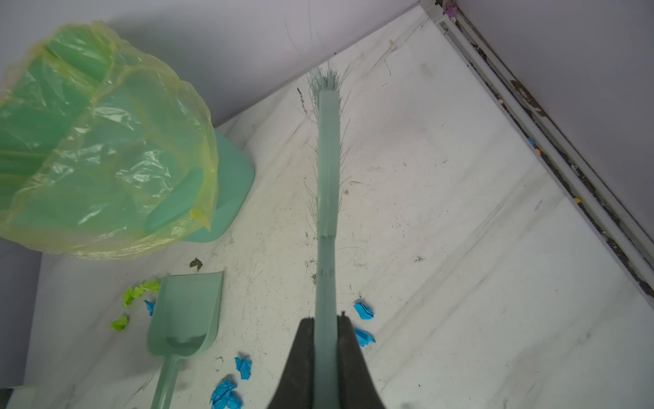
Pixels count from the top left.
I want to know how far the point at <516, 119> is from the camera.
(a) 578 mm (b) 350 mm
(b) 350 mm
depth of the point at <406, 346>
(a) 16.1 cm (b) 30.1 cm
(b) 30.1 cm
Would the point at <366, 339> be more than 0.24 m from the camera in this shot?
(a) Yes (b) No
(a) Yes
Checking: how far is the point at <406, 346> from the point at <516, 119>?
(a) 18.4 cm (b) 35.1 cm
(b) 35.1 cm
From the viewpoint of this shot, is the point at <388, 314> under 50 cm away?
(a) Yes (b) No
(a) Yes
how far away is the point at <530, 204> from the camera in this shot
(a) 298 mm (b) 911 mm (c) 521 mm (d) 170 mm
(a) 298 mm
